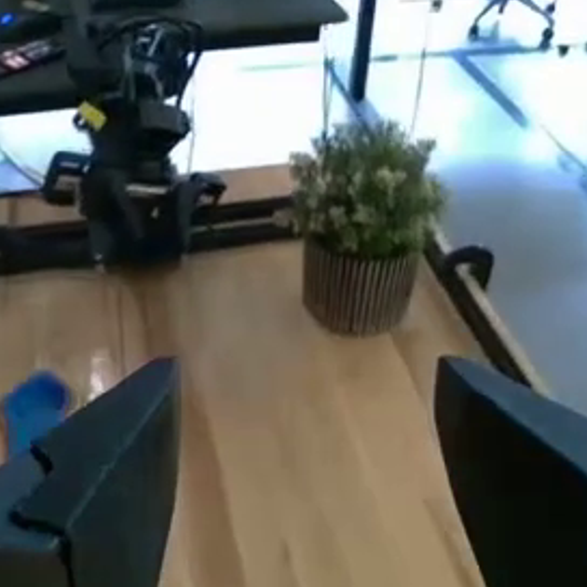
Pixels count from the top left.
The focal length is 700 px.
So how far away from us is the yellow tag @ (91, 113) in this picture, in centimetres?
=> Depth: 72.1cm.
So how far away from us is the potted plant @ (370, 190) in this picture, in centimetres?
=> Depth: 69.2cm.
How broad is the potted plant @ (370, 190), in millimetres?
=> About 133mm.
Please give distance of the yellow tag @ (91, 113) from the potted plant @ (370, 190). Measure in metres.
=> Somewhere around 0.294m.
